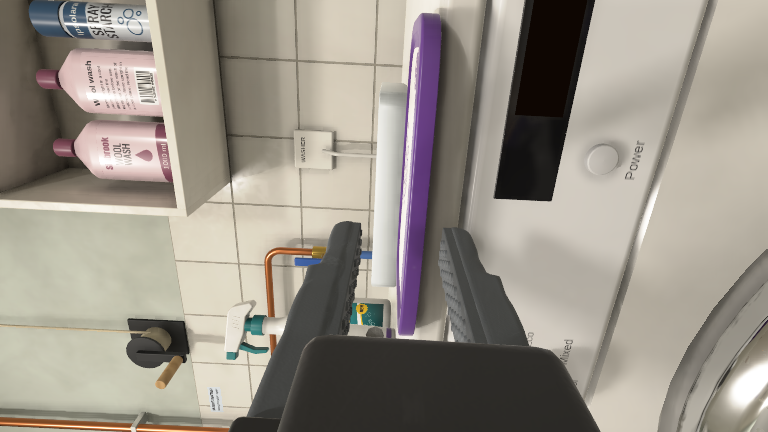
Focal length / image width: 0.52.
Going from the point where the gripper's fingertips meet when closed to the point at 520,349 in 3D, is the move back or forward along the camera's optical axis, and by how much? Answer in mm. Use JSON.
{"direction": "back", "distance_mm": 120}

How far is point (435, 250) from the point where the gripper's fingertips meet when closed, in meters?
0.072

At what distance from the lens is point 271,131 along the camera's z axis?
0.831 meters

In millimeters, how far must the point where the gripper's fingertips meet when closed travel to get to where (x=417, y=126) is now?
56

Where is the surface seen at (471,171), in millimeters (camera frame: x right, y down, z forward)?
(47, -24, 219)

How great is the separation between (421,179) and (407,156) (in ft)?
0.238

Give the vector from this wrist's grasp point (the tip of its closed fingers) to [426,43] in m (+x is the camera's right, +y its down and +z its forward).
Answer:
(0.012, -0.087, 0.010)

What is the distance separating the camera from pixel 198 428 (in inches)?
43.13

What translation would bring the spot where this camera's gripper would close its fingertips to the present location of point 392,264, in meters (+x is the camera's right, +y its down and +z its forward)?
(0.002, 0.038, 0.244)

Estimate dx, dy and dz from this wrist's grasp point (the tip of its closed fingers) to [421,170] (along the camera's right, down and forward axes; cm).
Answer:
(1.1, -3.3, 2.5)

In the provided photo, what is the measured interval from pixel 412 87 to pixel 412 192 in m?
0.083

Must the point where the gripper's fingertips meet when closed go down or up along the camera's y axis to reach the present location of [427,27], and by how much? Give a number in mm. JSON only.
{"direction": "up", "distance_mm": 95}

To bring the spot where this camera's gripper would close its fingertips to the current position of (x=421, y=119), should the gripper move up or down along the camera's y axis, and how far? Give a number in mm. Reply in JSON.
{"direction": "up", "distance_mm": 55}

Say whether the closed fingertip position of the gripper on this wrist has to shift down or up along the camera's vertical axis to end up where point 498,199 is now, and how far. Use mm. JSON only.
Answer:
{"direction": "up", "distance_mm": 20}

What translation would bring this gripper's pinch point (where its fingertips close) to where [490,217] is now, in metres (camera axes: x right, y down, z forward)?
(0.052, -0.010, 0.057)

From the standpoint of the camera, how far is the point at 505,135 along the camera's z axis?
207mm

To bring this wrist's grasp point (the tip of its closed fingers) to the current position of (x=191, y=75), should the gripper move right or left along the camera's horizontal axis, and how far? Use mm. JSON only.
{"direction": "left", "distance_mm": 326}

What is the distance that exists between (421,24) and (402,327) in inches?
6.22

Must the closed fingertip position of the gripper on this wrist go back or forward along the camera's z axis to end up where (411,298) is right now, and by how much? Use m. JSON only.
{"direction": "forward", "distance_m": 0.052}

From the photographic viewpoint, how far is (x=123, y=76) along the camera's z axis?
0.653 metres
